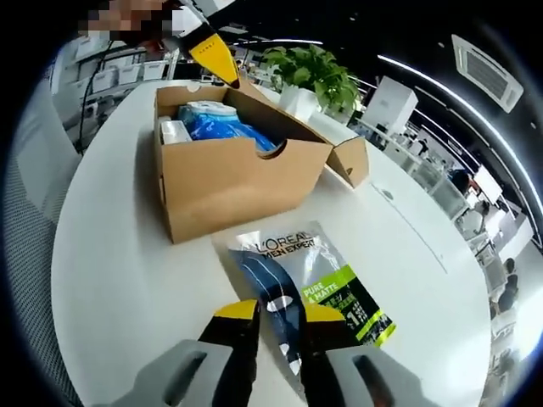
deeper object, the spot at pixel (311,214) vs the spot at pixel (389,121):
the spot at pixel (389,121)
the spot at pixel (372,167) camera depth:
50.1 cm
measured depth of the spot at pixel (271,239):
17.0 cm
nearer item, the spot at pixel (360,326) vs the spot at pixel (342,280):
the spot at pixel (360,326)
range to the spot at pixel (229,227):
16.6 cm
